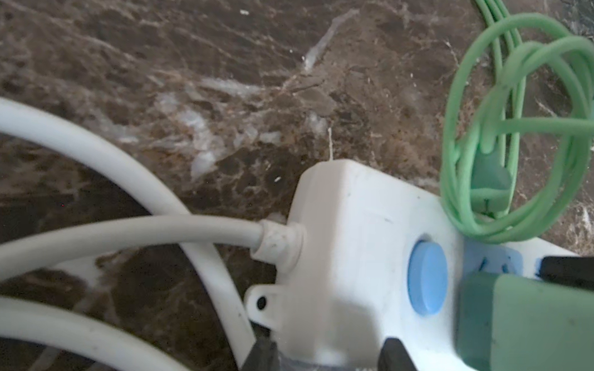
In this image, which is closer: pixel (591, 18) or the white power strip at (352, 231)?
The white power strip at (352, 231)

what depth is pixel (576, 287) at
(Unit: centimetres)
9.2 cm

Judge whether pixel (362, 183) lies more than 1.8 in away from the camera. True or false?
True

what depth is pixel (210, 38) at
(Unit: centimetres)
12.1 cm

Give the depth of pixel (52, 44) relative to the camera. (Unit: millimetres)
100 mm

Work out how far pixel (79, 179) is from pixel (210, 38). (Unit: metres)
0.055 m

